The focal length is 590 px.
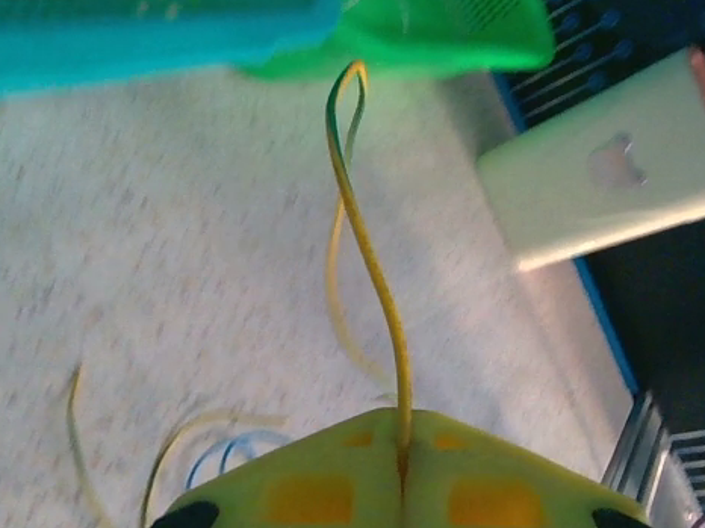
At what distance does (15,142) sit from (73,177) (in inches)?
0.98

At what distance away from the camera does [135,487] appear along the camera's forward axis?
0.783 feet

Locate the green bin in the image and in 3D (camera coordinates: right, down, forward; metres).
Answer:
[457, 9], at (0.104, -0.252, 0.564)

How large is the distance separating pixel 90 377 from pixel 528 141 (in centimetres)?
40.5

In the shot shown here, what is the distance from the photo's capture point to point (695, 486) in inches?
27.06

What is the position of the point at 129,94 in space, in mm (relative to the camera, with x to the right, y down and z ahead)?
(-109, -83, 290)

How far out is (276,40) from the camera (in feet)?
0.693

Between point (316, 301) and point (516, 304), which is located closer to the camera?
point (316, 301)

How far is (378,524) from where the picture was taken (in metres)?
0.063

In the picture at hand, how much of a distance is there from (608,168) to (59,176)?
39.5 centimetres

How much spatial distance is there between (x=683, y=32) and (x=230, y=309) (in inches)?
22.06

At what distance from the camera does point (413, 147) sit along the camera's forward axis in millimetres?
471

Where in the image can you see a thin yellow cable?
(366, 259)

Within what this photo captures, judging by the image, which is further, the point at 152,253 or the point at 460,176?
the point at 460,176

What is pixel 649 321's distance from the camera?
2.202 ft

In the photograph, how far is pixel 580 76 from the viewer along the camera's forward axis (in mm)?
649

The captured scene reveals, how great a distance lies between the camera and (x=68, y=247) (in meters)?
0.248

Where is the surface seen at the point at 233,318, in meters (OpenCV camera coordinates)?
(-0.057, 0.026, 0.295)

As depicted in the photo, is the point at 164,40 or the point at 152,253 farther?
the point at 152,253
